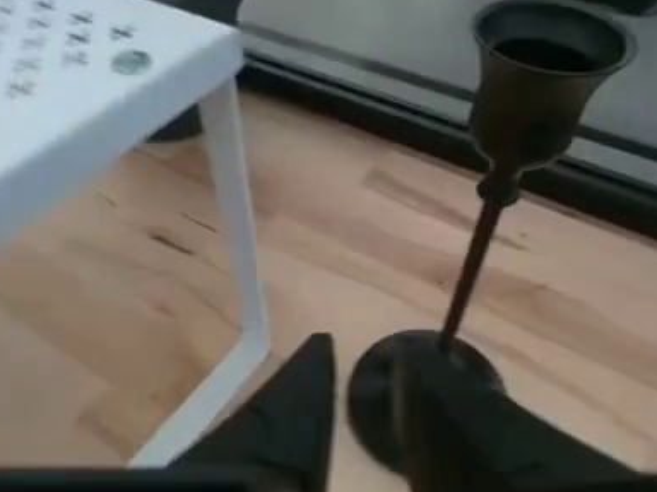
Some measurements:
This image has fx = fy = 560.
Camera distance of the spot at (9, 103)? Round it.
12 centimeters, roughly.
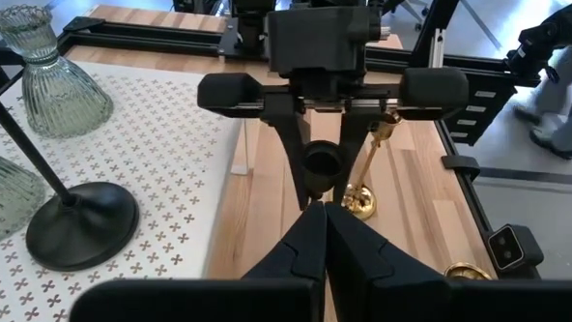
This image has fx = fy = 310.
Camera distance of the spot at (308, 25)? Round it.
18 centimeters, roughly.
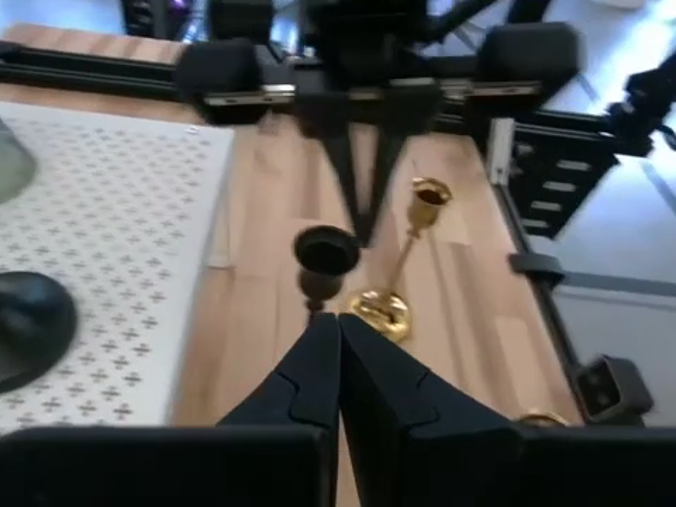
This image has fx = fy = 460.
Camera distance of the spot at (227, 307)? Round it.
45 centimeters, roughly.
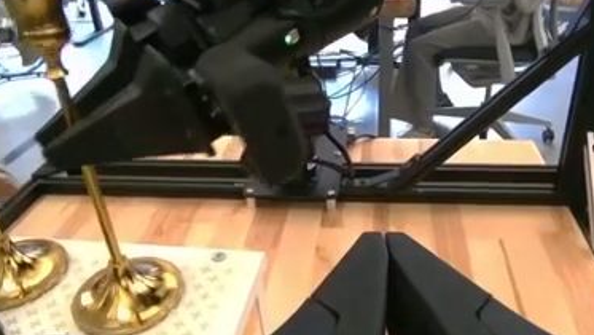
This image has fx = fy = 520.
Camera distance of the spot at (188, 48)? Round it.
27 centimeters, roughly.
